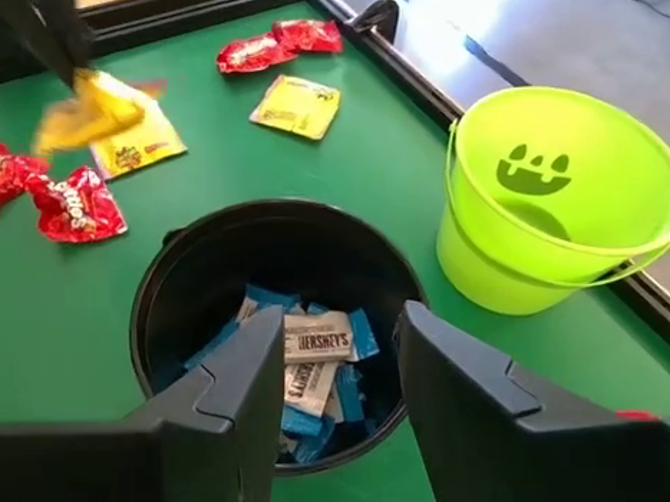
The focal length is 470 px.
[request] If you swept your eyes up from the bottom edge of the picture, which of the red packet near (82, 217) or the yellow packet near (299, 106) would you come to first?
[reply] the red packet
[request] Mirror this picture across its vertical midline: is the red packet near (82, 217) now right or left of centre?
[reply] right
